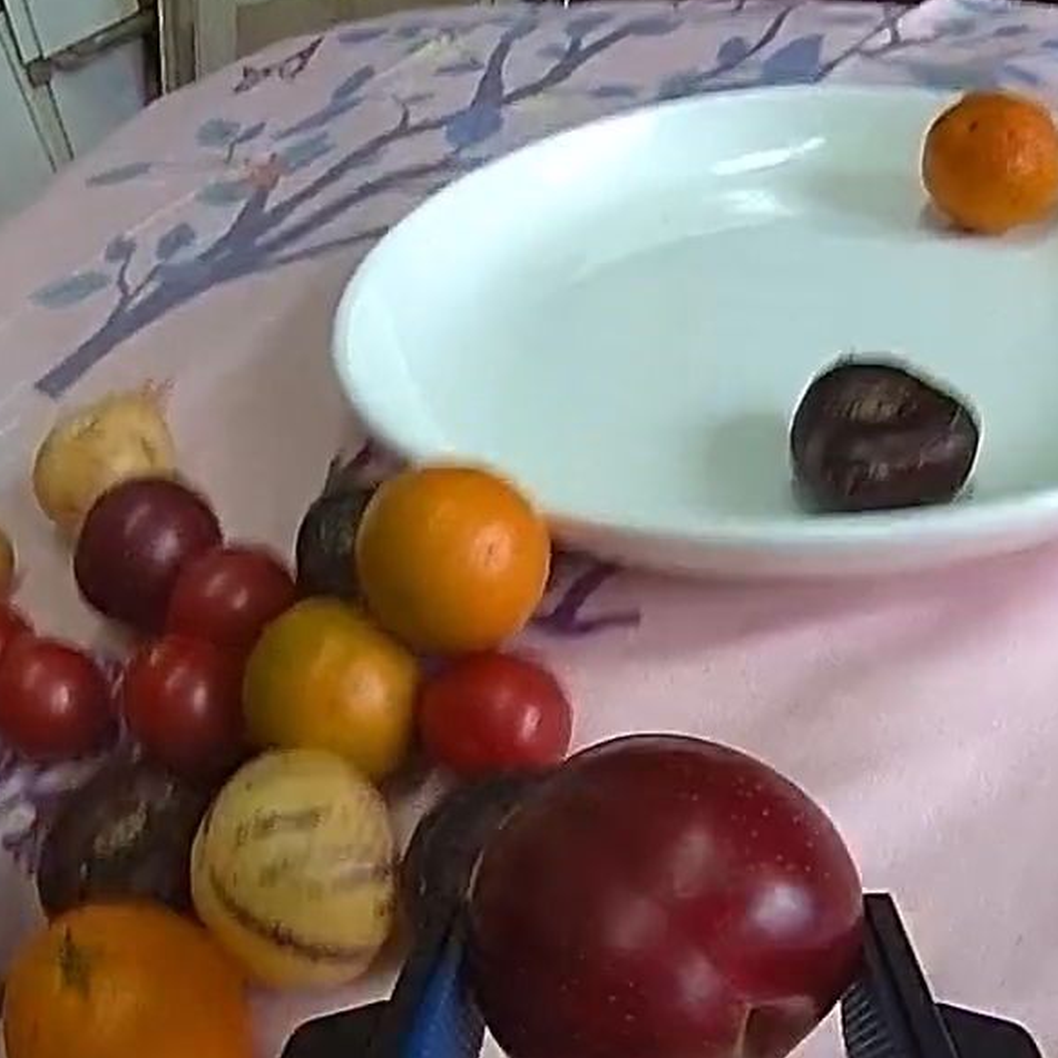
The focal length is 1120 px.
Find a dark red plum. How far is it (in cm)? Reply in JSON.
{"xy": [670, 933], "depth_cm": 9.6}
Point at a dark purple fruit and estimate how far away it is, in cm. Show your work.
Position in the image: (882, 438)
Edge pixels: (790, 436), (979, 436)
Apparent size = 979 - 790 = 189 px
Physical size: about 4.2 cm
Distance from the camera = focal length * physical size / apparent size = 1120 * 4.2 / 189 = 24.9 cm
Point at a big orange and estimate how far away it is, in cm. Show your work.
Position in the image: (452, 556)
Edge pixels: (356, 544), (547, 579)
Apparent size = sqrt((547 - 356)^2 + (579 - 544)^2) = 194 px
Physical size: about 3.6 cm
Distance from the camera = focal length * physical size / apparent size = 1120 * 3.6 / 194 = 20.8 cm
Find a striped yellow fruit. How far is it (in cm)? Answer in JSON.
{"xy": [298, 870], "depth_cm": 17.2}
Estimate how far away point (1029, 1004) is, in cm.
17.0
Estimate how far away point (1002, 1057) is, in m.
0.085
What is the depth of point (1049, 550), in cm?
24.0
